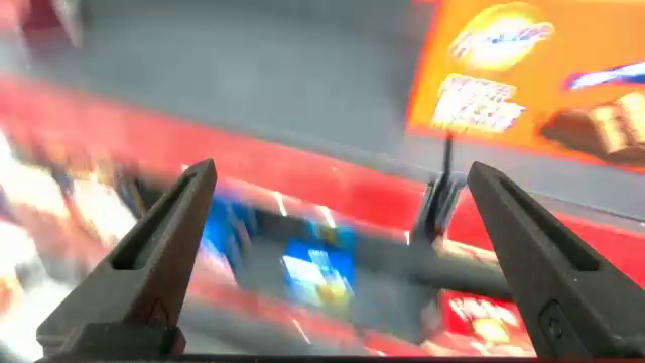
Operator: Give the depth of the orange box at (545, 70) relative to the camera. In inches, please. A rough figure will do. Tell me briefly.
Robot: Depth: 7 inches.
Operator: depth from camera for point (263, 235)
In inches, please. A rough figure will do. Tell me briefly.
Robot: That's 25 inches.
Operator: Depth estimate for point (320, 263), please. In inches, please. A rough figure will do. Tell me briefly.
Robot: Around 19 inches.
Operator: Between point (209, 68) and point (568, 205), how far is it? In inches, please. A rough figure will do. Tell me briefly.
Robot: Roughly 11 inches in a straight line.
